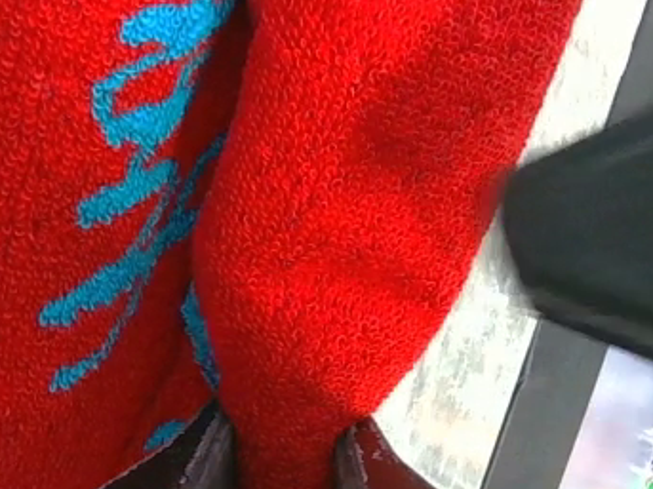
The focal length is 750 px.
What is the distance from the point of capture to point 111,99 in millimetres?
108

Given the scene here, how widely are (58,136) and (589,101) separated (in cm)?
24.4

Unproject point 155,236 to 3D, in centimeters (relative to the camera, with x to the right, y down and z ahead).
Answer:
(-2.9, -0.1, 12.5)

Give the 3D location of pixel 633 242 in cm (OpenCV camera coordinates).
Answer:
(3.5, 0.0, 8.5)

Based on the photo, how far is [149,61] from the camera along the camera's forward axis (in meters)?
0.11

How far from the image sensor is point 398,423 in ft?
0.80

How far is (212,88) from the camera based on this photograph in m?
0.12

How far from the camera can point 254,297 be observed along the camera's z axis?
0.12 metres

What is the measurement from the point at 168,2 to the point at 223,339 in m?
0.05

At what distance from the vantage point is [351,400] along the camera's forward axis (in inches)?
4.79

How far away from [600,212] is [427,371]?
168mm

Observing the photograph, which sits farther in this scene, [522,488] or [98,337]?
[522,488]

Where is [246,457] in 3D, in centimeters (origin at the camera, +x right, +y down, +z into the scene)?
(-1.4, 3.6, 12.3)

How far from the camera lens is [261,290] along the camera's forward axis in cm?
11.5

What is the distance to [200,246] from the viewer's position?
11.9 cm

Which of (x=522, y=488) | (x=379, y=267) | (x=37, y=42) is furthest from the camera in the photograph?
(x=522, y=488)

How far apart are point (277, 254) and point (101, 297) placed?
30mm

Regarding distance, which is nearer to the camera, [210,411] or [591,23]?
[210,411]

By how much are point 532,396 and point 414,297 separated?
243 millimetres

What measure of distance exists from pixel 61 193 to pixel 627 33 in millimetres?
271

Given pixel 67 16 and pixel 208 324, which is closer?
pixel 67 16

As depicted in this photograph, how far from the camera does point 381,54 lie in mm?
111

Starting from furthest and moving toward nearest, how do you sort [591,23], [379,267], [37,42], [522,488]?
[522,488]
[591,23]
[379,267]
[37,42]
